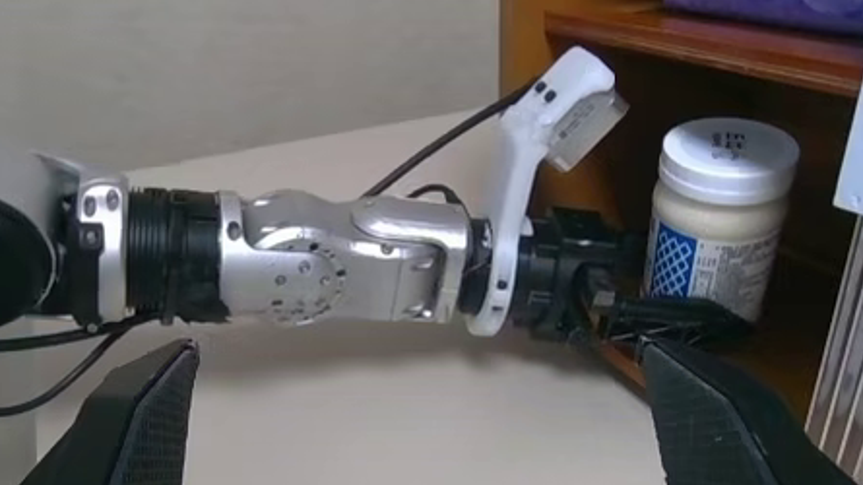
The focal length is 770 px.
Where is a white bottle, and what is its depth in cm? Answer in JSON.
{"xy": [726, 167], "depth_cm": 28.8}
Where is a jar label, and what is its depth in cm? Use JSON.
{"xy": [726, 272], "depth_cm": 30.6}
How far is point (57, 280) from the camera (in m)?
0.296
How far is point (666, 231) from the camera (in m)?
0.313
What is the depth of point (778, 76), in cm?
24.3
